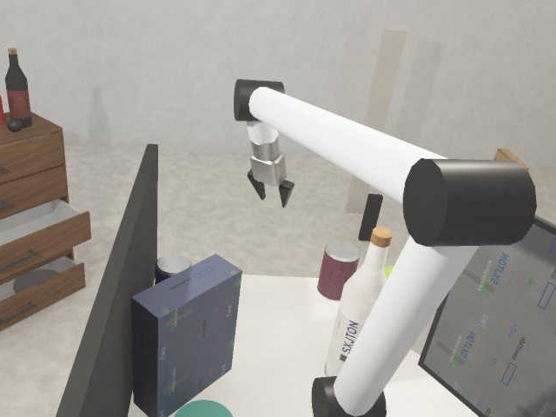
I need to know which is nearer the camera, the box located at [183, 334] or the can located at [337, 268]. Reply in plain English. In the depth comparison of the box located at [183, 334] and the can located at [337, 268], the closer one is the box.
What distance separates the spot at pixel [451, 274] from the camera? Reply in plain English. The camera sees the spot at pixel [451, 274] at a depth of 42.9 cm.
How far is the can located at [337, 268] located from the box located at [183, 334]? Reply in plain English. As the crow flies, the can located at [337, 268] to the box located at [183, 334] is 40.7 cm.
From this vantage point, how far off is the spot at pixel [228, 289]? Reply in plain English. From where the picture was taken, the spot at pixel [228, 289] is about 79.5 cm away.
Not the pixel distance, the real one: how far is the spot at pixel [427, 172] from the spot at pixel [321, 253]? Reply in plain English. The estimated distance from the spot at pixel [321, 253] to the spot at pixel [427, 172] is 256.3 cm.
If you measured from the camera, would the spot at pixel [441, 364] or the spot at pixel [427, 172] be closer? Reply in plain English. In the comparison between the spot at pixel [441, 364] and the spot at pixel [427, 172], the closer to the camera is the spot at pixel [427, 172].
